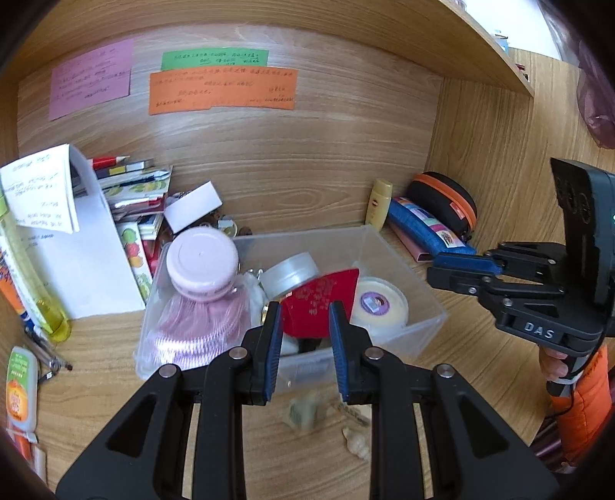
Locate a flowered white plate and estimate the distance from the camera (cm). I'd need a view that shows the flowered white plate, and this one doesn't.
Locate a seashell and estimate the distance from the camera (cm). (355, 442), 15cm
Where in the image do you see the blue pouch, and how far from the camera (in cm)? (423, 227), 37cm
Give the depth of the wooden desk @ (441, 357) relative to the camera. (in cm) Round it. roughly 23cm
